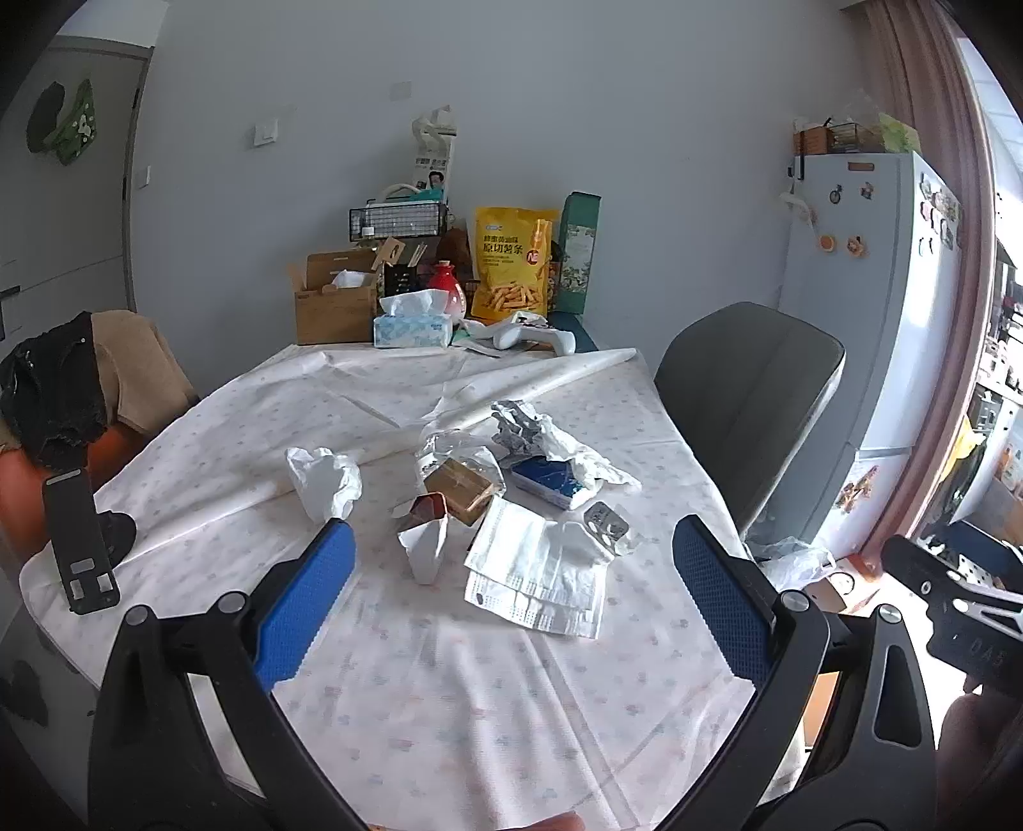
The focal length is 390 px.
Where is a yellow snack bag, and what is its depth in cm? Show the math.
Position in the image: (513, 238)
Edge pixels: (476, 264), (548, 267)
Apparent span = √((548 − 476)² + (267 − 264)²) = 72 px
True span ≈ 17.7 cm
Depth = focal length × true span ÷ apparent span = 390 × 17.7 ÷ 72 = 95.9 cm
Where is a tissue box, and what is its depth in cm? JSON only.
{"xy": [417, 330], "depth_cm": 68.3}
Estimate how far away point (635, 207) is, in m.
1.027
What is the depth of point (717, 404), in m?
0.776
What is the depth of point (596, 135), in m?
0.933
